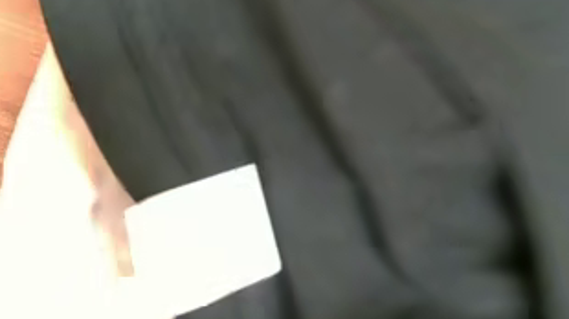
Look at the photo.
The black garment near 408,50 stays where it is. Does the small white tag need to move up or down in the image to get there?
[A] down [B] up
=> B
Would a finger opening of 8 centimetres be too small for the small white tag?
[A] No [B] Yes
=> A
In this wrist-camera shot, is the black garment near 408,50 to the right or the left of the small white tag?
[A] right [B] left
=> A
